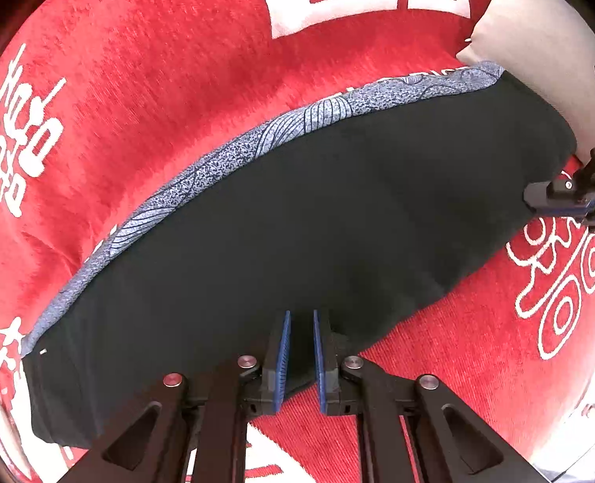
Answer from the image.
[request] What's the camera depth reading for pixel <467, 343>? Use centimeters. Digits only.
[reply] 11.6
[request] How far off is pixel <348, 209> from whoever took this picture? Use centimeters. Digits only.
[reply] 15.0
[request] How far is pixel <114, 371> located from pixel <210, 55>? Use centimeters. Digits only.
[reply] 28.3
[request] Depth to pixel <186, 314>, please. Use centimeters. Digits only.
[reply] 14.7
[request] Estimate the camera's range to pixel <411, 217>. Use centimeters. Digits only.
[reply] 14.2
